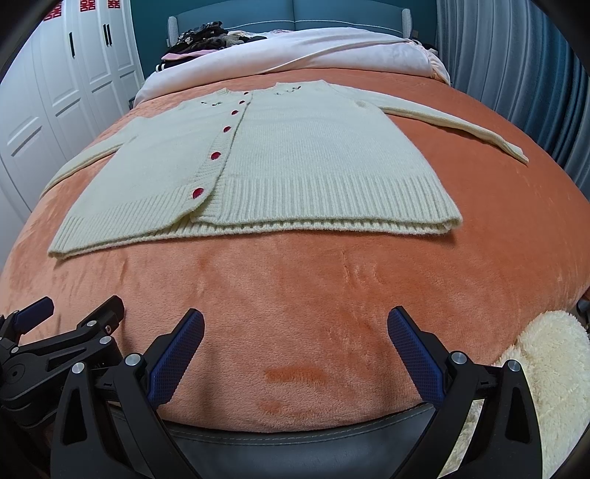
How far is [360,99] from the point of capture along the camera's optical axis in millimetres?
353

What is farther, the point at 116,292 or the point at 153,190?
the point at 153,190

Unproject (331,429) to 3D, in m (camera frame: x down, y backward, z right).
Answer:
(0.095, -0.089, 0.018)

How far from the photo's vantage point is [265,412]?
9.0 centimetres

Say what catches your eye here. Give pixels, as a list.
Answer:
- red signs (86, 4)
- fluffy cream rug (545, 372)

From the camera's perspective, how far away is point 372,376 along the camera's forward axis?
9.8 centimetres

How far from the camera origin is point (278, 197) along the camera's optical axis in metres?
0.175

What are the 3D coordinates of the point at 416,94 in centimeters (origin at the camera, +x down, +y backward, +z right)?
(-48.7, -53.2, 38.2)

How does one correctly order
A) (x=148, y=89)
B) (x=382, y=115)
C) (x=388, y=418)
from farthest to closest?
(x=148, y=89), (x=382, y=115), (x=388, y=418)

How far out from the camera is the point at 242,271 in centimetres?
14.2

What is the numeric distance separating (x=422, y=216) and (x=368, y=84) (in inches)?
25.29

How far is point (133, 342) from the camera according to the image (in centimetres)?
11.0

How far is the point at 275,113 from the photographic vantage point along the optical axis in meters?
0.311

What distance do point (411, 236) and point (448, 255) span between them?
0.106 feet

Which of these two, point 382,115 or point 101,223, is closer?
point 101,223

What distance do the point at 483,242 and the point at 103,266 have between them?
1.090 feet

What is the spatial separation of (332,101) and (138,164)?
1.096 ft

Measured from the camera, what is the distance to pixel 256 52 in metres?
0.682
